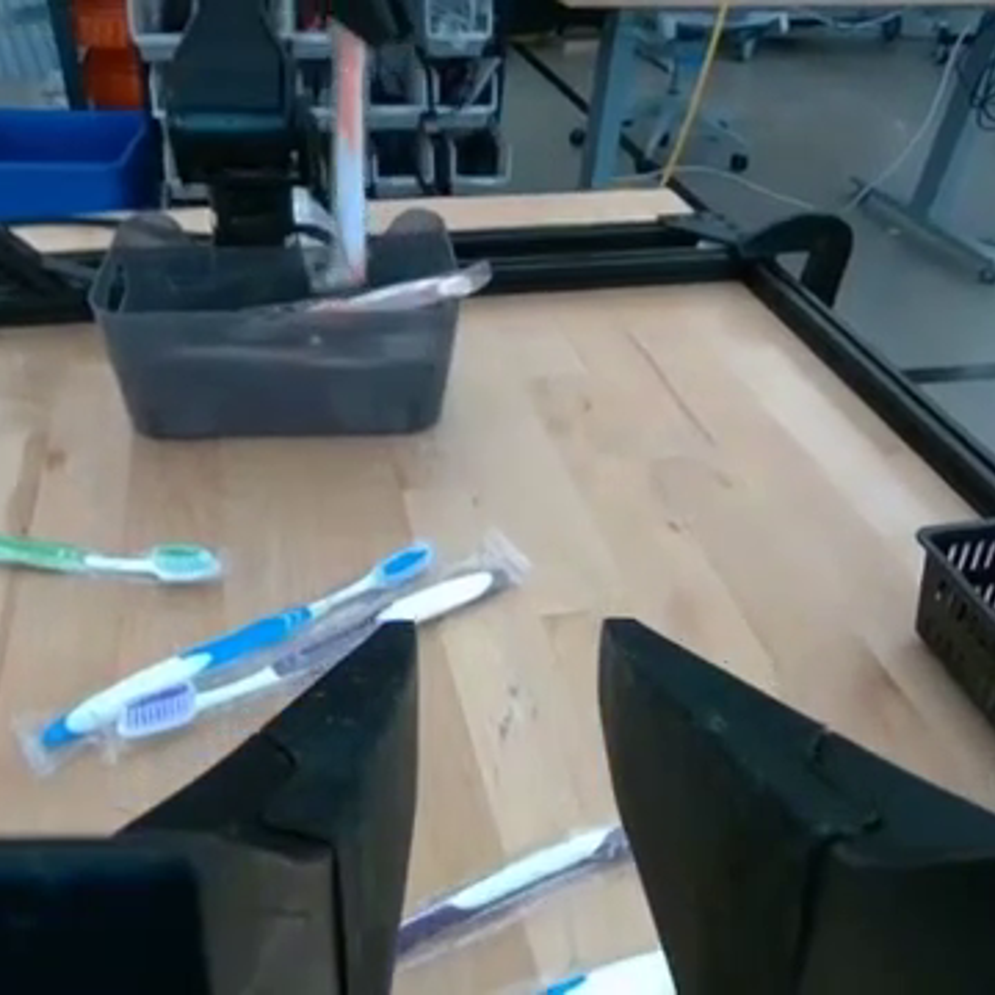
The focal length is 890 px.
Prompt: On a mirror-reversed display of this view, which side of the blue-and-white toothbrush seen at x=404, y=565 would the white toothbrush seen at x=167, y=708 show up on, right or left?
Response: Right

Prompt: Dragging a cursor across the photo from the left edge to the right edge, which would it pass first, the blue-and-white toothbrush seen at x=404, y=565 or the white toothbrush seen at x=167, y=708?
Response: The white toothbrush

